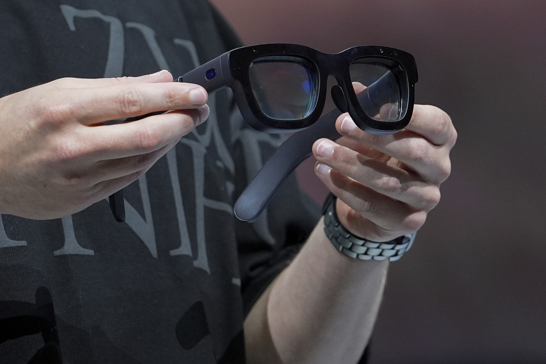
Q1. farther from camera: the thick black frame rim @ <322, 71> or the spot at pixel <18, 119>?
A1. Ranking the thick black frame rim @ <322, 71> and the spot at pixel <18, 119> by depth, the farther comes out as the thick black frame rim @ <322, 71>.

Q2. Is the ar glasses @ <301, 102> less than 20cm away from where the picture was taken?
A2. No.

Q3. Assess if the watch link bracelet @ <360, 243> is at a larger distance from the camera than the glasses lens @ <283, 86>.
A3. Yes.

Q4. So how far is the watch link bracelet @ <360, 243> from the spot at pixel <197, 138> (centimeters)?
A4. The direct distance between the watch link bracelet @ <360, 243> and the spot at pixel <197, 138> works out to 21.5cm.

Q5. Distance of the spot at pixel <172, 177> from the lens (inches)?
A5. The distance between the lens and the spot at pixel <172, 177> is 22.8in.

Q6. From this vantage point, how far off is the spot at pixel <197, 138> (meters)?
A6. The spot at pixel <197, 138> appears at a camera distance of 0.621m.

